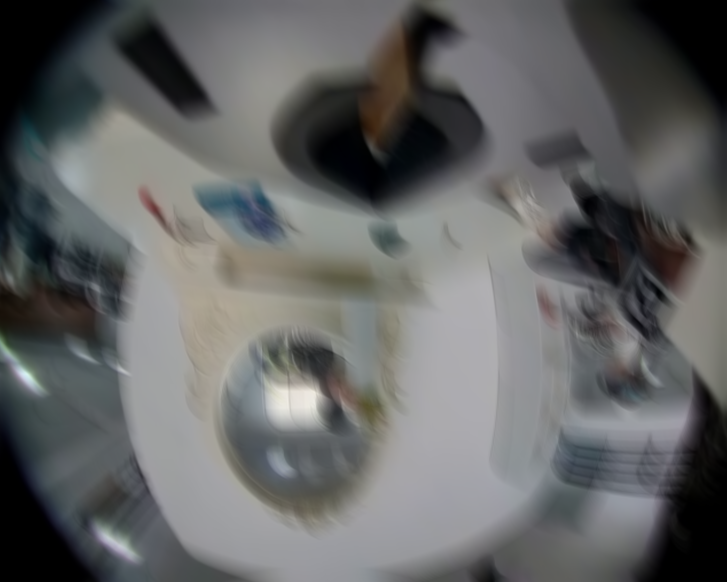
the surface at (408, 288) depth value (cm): 46.5
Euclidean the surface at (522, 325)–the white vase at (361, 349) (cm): 90.5
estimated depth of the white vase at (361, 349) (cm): 41.2
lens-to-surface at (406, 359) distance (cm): 58.1
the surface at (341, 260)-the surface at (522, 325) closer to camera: surface at (341, 260)
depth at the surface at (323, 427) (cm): 44.0
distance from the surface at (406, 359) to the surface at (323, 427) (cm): 35.1
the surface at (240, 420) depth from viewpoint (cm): 36.9
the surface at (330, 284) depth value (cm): 51.1
